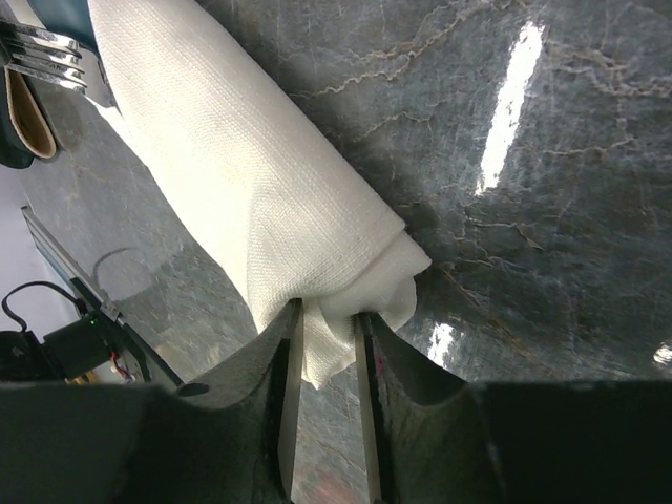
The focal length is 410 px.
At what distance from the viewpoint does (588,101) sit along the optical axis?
3.32 inches

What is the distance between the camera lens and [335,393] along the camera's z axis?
0.201 meters

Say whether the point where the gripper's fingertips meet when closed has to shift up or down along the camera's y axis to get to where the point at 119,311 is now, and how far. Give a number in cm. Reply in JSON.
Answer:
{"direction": "down", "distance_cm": 4.5}

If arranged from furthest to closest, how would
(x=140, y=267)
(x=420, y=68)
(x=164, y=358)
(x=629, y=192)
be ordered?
(x=164, y=358) > (x=140, y=267) > (x=420, y=68) > (x=629, y=192)

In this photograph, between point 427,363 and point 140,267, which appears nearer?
point 427,363

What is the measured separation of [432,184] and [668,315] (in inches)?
2.49

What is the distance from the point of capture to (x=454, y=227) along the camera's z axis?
0.389 feet

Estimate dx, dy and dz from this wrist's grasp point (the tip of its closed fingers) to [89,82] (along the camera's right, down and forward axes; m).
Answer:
(-0.108, -0.098, 0.034)

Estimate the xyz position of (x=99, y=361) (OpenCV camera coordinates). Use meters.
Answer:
(-0.283, 0.131, 0.490)

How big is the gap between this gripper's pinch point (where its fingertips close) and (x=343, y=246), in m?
0.035

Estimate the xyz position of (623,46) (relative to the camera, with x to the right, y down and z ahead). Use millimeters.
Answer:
(55, -39, 77)

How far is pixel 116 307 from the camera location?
0.464m

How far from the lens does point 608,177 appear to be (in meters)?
0.087

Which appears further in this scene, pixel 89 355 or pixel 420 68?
pixel 89 355

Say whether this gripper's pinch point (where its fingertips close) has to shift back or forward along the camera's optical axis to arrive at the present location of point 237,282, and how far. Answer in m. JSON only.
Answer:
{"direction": "forward", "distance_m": 0.027}

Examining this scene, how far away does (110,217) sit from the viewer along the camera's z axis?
0.345 meters

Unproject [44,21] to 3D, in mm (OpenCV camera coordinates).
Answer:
(-130, -104, 183)

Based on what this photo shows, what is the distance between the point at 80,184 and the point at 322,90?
33.0cm

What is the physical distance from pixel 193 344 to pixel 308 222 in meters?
0.236

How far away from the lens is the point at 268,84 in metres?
0.137

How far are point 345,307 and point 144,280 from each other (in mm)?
272

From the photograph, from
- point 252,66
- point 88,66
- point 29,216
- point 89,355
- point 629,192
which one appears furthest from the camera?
point 29,216

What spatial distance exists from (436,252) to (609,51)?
2.57 inches

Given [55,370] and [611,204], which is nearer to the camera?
[611,204]

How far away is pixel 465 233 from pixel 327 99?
6.1cm

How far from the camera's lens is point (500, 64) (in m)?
0.093

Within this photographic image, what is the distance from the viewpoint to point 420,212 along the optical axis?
0.409 feet
